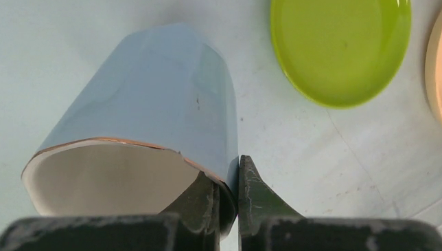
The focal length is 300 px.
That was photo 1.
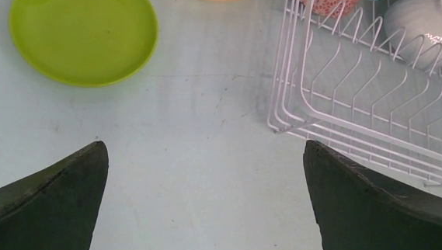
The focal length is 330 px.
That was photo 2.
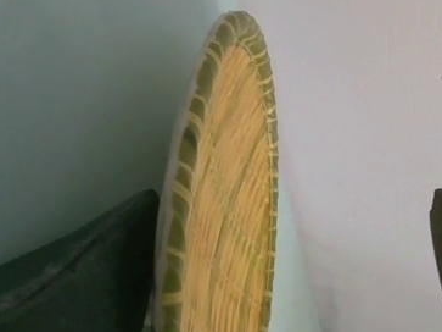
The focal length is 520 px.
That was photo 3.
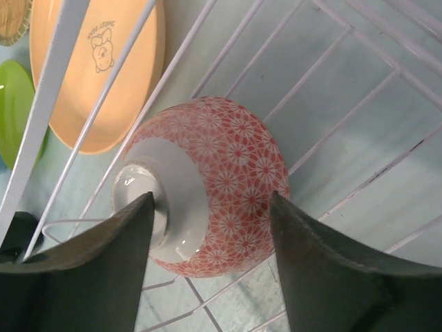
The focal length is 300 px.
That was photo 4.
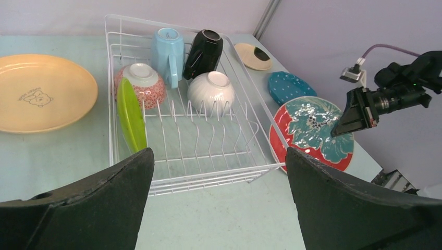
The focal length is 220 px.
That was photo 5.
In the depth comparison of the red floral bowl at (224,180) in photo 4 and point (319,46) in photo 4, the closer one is the red floral bowl at (224,180) in photo 4.
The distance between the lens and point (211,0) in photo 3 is 22.8 cm.
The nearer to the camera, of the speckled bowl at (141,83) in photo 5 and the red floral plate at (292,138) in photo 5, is the speckled bowl.
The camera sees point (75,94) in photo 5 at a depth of 45.4 cm.
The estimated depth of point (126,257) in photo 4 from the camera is 9.4 cm.
